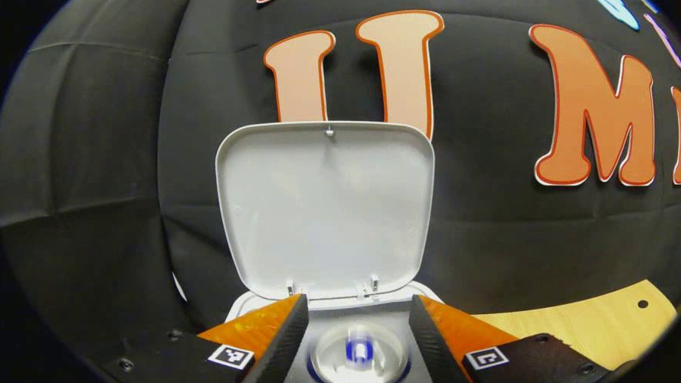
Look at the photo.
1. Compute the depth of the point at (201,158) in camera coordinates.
Somewhere near 48.7 cm.
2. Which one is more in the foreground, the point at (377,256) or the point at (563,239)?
The point at (377,256), by the look of it.
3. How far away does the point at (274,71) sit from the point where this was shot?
42.6 cm.
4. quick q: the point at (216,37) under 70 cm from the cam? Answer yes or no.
Yes
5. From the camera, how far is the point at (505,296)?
I'd estimate 41.1 cm.
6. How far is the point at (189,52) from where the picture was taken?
The depth is 43.9 cm.
